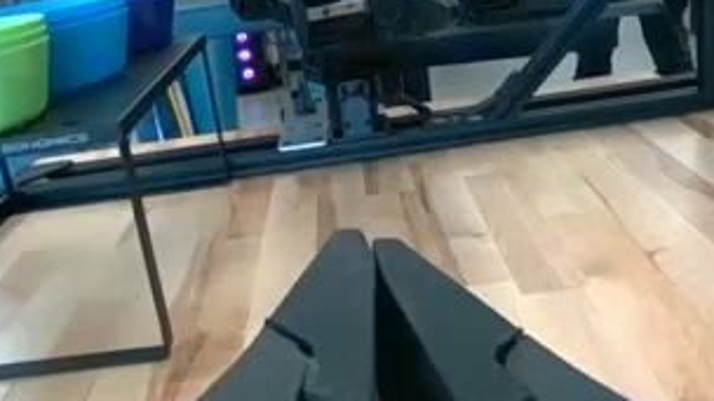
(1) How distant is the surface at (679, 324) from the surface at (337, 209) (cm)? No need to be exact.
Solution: Roughly 32cm in a straight line.
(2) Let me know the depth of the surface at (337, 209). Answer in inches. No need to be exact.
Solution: The surface at (337, 209) sits about 28in away.
